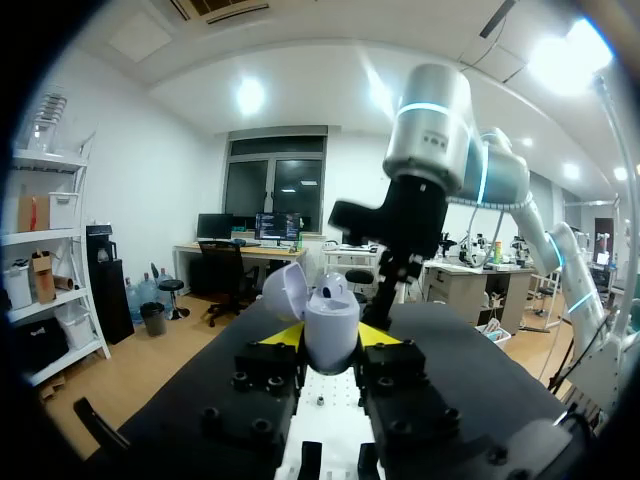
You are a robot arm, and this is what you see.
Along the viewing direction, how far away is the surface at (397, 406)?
0.05 metres

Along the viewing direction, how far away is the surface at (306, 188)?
2.97 metres

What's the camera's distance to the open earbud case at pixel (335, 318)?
0.09 metres

